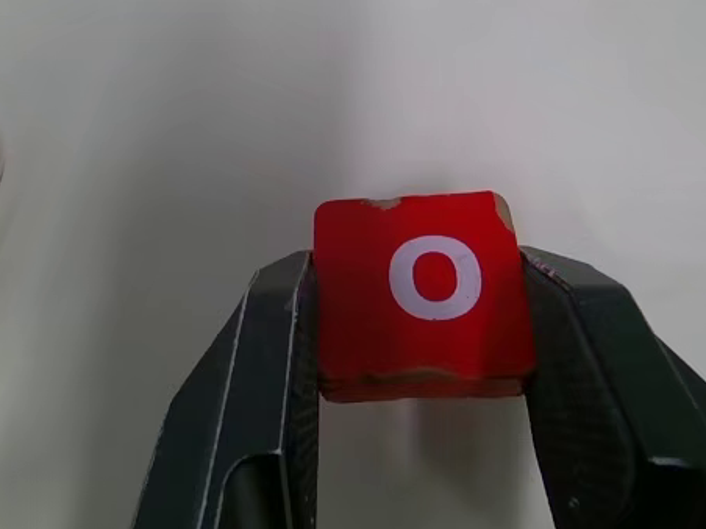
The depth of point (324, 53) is 5 inches.
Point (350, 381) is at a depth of 4 inches.
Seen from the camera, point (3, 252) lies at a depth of 5 inches.
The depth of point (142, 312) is 4 inches.
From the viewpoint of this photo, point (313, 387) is 3 inches away.
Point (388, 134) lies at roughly 5 inches from the camera.
